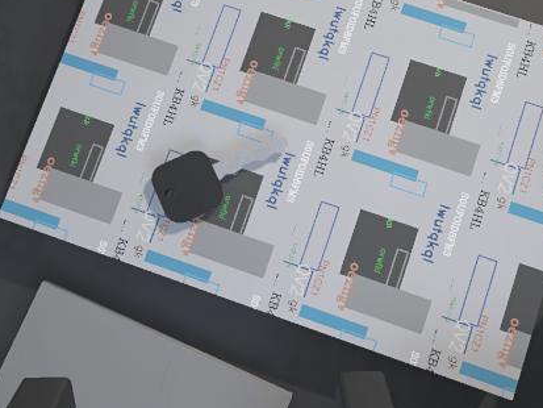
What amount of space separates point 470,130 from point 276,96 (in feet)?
0.24

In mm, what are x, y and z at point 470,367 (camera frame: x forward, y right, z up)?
(182, 69, -57)

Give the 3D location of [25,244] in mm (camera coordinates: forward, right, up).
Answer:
(210, -97, -16)

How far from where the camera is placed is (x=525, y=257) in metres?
0.18

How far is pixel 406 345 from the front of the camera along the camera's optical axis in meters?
0.18

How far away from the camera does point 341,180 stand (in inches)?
7.49

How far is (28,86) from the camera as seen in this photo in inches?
8.50

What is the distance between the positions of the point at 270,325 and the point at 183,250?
0.04m

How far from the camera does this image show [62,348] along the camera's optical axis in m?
0.20

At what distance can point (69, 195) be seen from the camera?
196 millimetres

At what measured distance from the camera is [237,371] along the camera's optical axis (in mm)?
196

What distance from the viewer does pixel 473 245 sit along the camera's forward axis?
185 millimetres

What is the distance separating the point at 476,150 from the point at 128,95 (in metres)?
0.13
